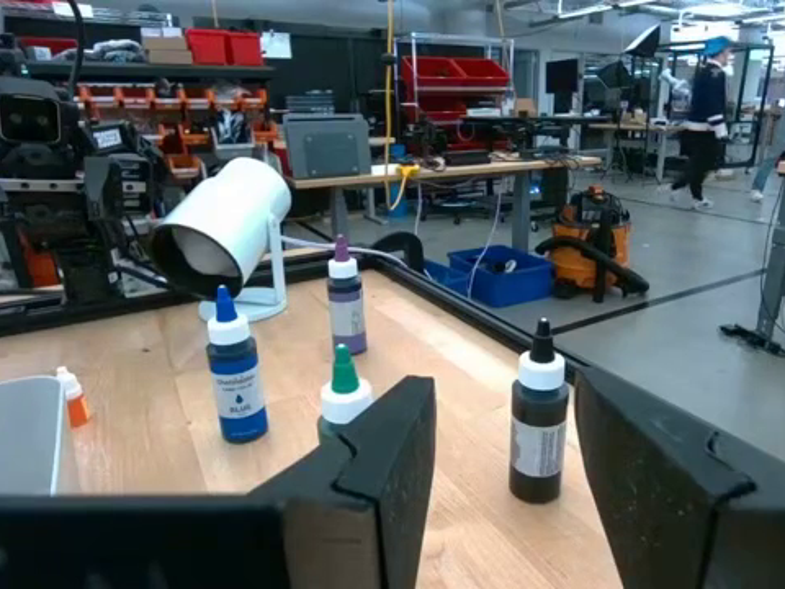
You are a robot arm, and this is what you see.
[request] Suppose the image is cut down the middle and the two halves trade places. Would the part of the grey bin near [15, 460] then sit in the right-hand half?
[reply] yes
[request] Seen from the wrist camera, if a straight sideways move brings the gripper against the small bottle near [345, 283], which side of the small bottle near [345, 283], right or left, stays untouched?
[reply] left
